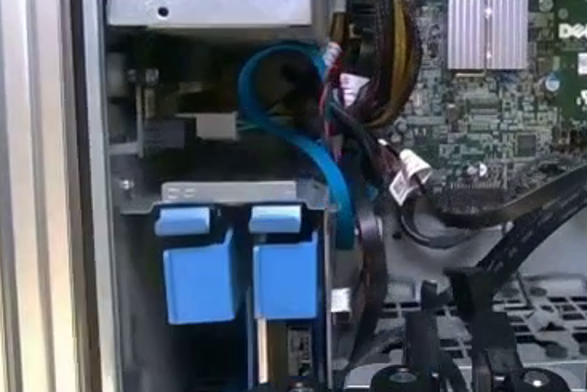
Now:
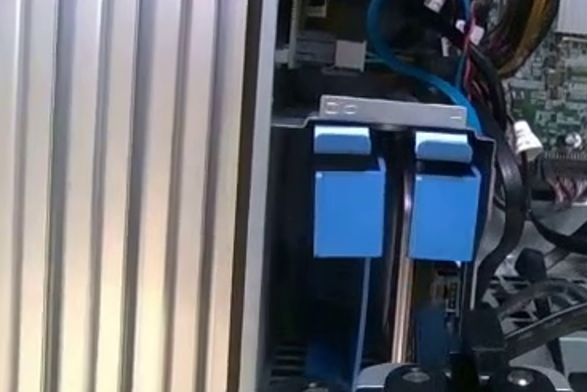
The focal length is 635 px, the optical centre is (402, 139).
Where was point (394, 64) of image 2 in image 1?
[269, 127]
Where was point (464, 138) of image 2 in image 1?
[296, 209]
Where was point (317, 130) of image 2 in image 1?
[162, 213]
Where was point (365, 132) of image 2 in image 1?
[205, 212]
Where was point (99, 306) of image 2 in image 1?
[53, 355]
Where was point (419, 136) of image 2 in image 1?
[255, 211]
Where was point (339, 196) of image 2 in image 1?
[188, 270]
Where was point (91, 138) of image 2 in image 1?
[31, 202]
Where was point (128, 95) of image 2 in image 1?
[61, 160]
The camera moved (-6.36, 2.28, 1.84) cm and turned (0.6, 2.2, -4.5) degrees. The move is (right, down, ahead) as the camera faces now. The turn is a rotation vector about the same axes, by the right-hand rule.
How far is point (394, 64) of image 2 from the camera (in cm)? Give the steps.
Match in image 1: (269, 127)
Lens distortion: small
With the camera's turn undone = (269, 127) rotated by (-0.6, -2.2, 4.5) degrees = (244, 122)
Shift in x = 244 - 394 = -150 px
Pixels from centre = 244 - 402 = -158 px
Depth = (focal length · move right - pixels from centre · move ahead) / shift = (635 · (-6.36) - (-158) · 1.84) / (-150) = (-4038.6 - (-290.72)) / (-150) = -3747.88 / (-150) = 25.0 cm
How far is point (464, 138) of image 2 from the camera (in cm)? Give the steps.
Match in image 1: (296, 209)
Lens distortion: small
With the camera's turn undone = (296, 209) rotated by (-0.6, -2.2, 4.5) degrees = (265, 207)
Shift in x = 265 - 464 = -199 px
Pixels from centre = 265 - 402 = -137 px
Depth = (focal length · move right - pixels from centre · move ahead) / shift = (635 · (-6.36) - (-137) · 1.84) / (-199) = (-4038.6 - (-252.08)) / (-199) = -3786.52 / (-199) = 19.0 cm
